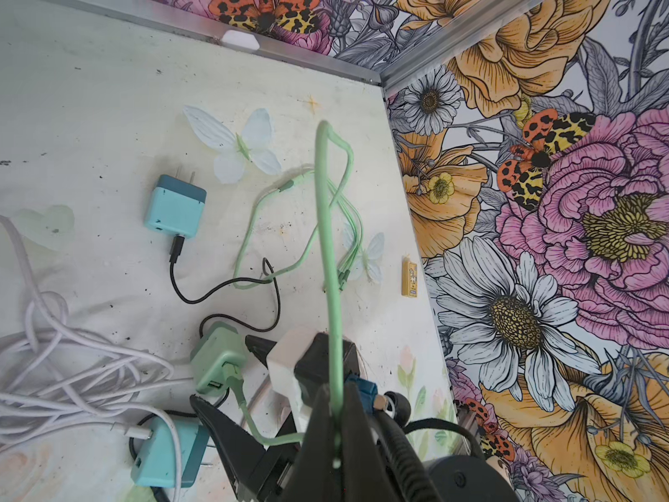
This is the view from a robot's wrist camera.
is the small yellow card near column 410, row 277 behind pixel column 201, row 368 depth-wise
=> yes
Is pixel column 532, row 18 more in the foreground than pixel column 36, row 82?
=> no
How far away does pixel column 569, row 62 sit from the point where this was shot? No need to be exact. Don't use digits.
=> forty-one centimetres
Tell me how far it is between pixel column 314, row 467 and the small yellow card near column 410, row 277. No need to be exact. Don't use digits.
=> forty-eight centimetres
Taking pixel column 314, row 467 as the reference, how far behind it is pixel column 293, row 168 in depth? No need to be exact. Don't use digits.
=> thirty-two centimetres
